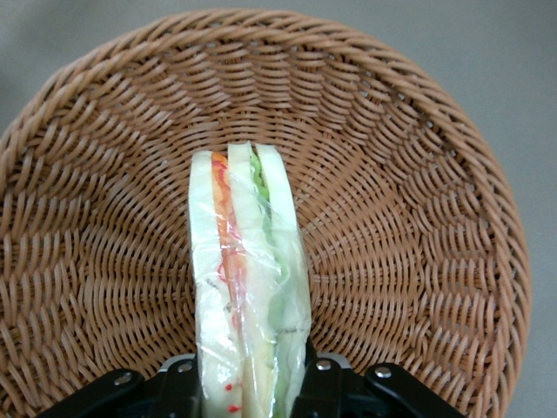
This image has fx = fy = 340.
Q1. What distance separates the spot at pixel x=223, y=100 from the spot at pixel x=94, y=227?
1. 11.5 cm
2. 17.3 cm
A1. 1

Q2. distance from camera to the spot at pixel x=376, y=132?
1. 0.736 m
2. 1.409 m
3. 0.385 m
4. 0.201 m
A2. 4

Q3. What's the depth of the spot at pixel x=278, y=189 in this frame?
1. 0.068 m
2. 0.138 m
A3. 2

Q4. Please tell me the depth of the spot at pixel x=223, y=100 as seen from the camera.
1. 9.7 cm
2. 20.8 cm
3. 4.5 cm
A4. 2

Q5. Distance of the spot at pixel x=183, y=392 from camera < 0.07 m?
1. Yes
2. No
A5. 2

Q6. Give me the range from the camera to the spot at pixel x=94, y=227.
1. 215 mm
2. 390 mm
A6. 1

